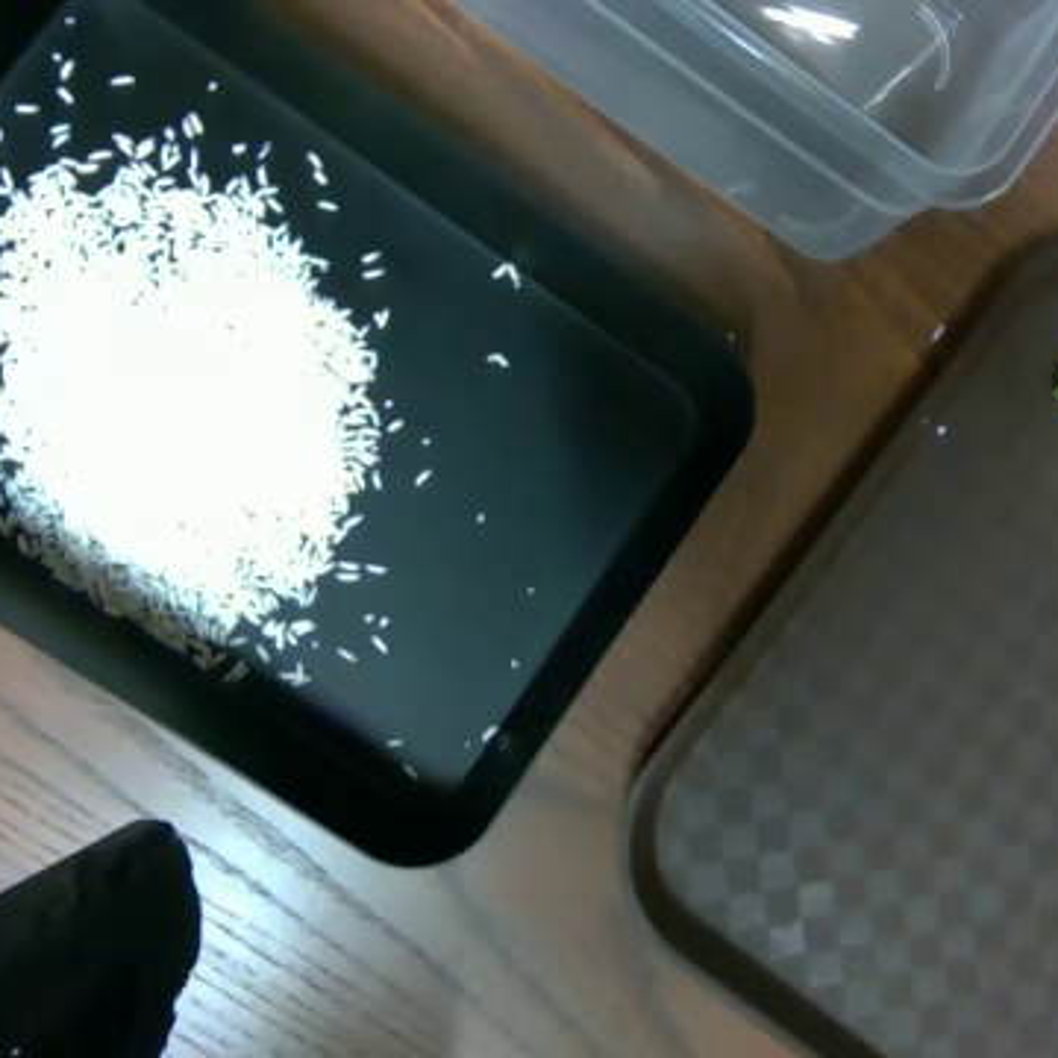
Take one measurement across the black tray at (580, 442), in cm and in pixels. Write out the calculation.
Physical span ≈ 20.6 cm
Edge pixels: (20, 632), (379, 94)
Span in the image = √((379 - 20)² + (632 - 94)²) = 647 px
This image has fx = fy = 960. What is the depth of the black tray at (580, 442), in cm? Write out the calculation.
Depth = focal length · physical span / span in the image = 960 · 20.6 / 647 = 30.6 cm
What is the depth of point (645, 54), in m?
0.276
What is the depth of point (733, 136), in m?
0.294
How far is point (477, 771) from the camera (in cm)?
31.4
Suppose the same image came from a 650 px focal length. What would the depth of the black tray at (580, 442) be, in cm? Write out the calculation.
Depth = focal length · physical span / span in the image = 650 · 20.6 / 647 = 20.7 cm
